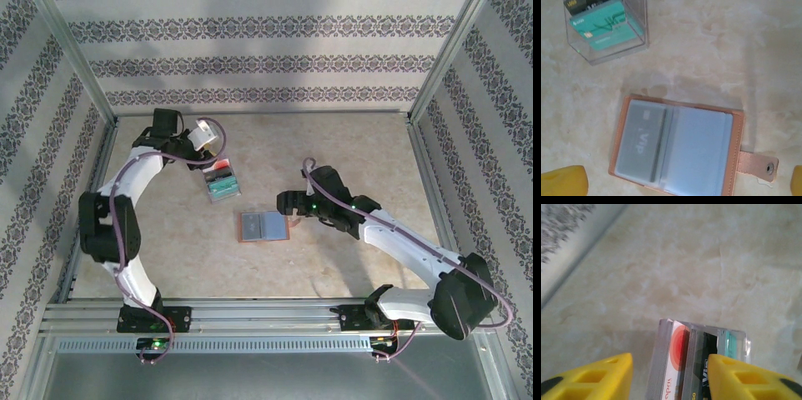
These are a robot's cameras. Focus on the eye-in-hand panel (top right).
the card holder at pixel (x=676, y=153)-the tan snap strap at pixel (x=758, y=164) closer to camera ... tan snap strap
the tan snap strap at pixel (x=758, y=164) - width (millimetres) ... 21
